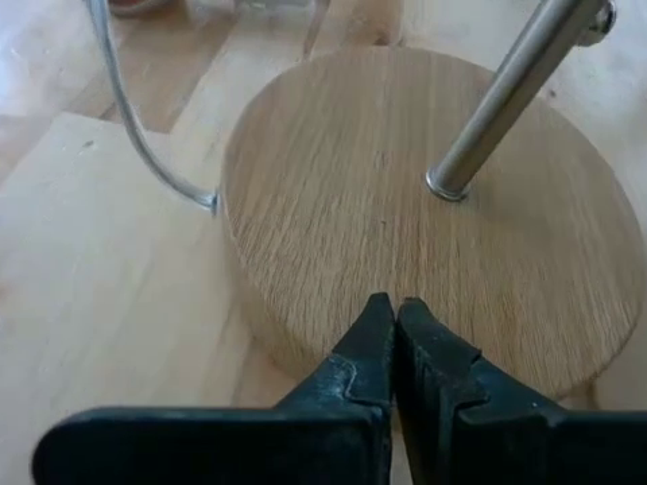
Quick one: depth of the point at 299,421?
(A) 0.019 meters (B) 0.061 meters (C) 0.108 meters (D) 0.034 meters
(D)
Quick one: depth of the point at 378,391?
(A) 0.062 meters (B) 0.038 meters
(A)
Quick one: depth of the point at 442,423?
(A) 0.037 meters (B) 0.062 meters
(B)
Quick one: depth of the point at 635,445?
(A) 0.016 meters (B) 0.033 meters
(B)
Quick one: depth of the point at 572,454?
(A) 0.092 meters (B) 0.066 meters (C) 0.033 meters (D) 0.047 meters
(C)
Quick one: depth of the point at 502,360?
(A) 0.078 meters (B) 0.120 meters
(B)
what depth is the point at 403,359 at
(A) 0.125 meters (B) 0.084 meters
(B)
